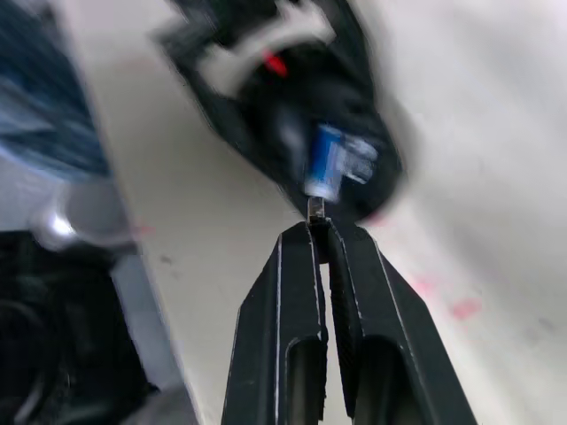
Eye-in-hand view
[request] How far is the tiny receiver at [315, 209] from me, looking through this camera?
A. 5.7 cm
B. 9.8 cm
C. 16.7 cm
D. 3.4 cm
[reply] B
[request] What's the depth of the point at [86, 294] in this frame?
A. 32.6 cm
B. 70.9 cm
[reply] A
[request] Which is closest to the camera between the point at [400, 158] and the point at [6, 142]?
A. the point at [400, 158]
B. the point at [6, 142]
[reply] A
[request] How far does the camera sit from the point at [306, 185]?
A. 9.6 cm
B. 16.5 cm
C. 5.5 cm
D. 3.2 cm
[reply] B
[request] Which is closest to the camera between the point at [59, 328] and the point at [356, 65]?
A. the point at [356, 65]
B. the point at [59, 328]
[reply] A
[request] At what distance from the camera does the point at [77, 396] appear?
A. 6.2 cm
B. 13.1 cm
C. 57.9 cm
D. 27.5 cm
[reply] D
